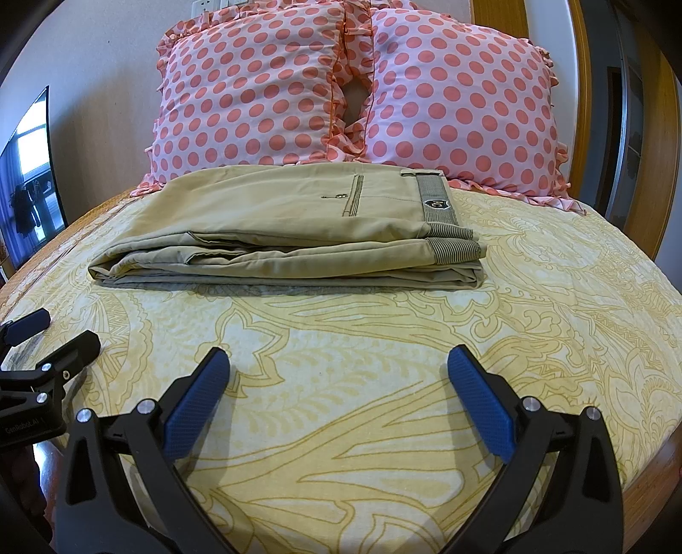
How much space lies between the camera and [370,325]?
13.5 centimetres

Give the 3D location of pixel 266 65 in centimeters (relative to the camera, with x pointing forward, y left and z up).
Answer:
(35.6, 13.7, 40.0)

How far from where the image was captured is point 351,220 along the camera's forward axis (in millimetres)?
162

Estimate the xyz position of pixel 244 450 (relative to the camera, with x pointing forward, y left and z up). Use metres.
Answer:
(0.079, 0.036, -0.065)

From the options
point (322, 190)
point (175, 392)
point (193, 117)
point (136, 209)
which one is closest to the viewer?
point (175, 392)

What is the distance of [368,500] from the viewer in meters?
0.07

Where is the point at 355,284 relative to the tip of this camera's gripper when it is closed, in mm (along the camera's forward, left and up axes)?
(30, -9, 33)

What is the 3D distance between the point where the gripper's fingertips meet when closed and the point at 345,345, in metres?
0.007

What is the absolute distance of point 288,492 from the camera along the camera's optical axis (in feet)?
0.22

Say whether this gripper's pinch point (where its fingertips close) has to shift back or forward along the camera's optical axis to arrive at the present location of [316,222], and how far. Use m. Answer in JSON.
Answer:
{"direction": "forward", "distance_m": 0.029}

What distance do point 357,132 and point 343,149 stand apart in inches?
2.43

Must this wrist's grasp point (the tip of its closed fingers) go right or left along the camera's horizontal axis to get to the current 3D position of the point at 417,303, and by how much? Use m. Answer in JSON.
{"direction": "right", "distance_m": 0.045}

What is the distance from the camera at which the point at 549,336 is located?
0.11 metres

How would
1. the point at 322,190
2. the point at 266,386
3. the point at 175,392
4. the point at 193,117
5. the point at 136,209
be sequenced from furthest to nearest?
1. the point at 193,117
2. the point at 136,209
3. the point at 322,190
4. the point at 266,386
5. the point at 175,392

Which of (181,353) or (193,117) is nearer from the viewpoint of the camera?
(181,353)

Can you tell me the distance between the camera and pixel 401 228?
6.28 inches

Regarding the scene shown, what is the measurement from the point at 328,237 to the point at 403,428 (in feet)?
0.37

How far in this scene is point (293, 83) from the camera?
1.215 feet

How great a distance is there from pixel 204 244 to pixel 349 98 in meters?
0.48

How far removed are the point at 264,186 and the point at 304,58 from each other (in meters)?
0.32

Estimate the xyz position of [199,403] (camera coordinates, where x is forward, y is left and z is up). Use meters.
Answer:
(0.076, 0.050, -0.044)

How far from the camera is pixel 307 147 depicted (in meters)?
0.41

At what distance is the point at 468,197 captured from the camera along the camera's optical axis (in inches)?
12.73

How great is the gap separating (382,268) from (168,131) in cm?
54.8

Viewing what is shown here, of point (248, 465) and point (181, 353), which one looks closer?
point (248, 465)

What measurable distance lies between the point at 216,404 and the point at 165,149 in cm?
55.2

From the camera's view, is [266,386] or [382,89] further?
[382,89]
